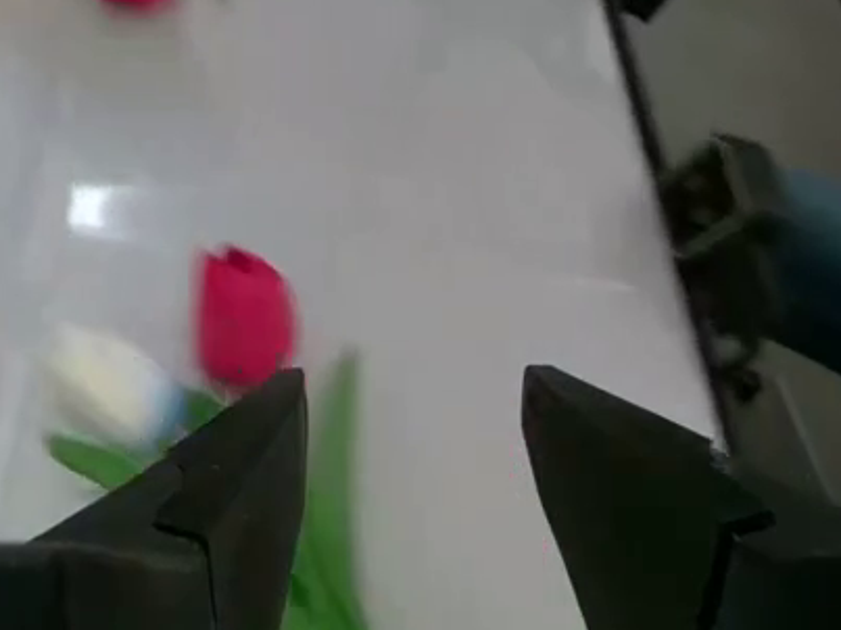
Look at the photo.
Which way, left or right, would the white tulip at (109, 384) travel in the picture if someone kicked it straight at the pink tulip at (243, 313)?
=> right
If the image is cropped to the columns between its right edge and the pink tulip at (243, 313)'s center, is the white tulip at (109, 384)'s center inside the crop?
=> no
